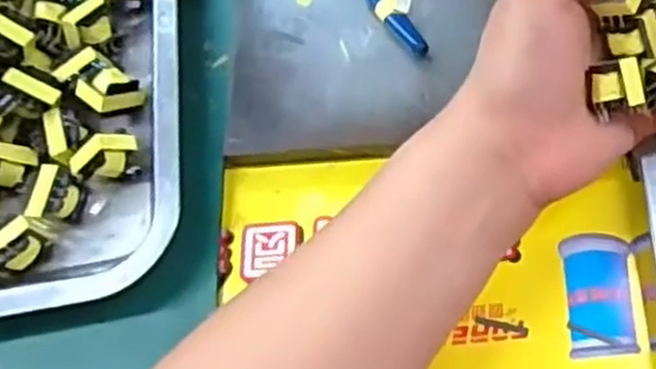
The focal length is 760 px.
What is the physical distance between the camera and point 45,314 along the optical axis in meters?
0.362

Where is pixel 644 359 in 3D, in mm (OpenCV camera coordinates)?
(135, 75, 317)

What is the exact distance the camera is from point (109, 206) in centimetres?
39.1

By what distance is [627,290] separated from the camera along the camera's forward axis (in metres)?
0.328

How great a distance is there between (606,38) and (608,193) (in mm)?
79

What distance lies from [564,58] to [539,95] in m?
0.021

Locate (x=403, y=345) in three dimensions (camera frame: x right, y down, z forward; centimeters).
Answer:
(2.9, 5.8, 28.8)

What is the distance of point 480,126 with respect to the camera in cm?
27.8

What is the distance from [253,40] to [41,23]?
105mm

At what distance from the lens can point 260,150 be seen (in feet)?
1.214

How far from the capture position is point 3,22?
386mm

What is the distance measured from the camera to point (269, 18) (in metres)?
0.389

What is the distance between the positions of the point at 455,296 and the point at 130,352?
156 mm

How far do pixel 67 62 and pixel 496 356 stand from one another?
9.65 inches

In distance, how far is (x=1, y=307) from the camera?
0.366 metres

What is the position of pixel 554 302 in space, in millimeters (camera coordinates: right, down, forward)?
(101, 52, 334)

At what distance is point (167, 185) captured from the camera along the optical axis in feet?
1.172

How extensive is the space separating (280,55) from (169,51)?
5.3cm
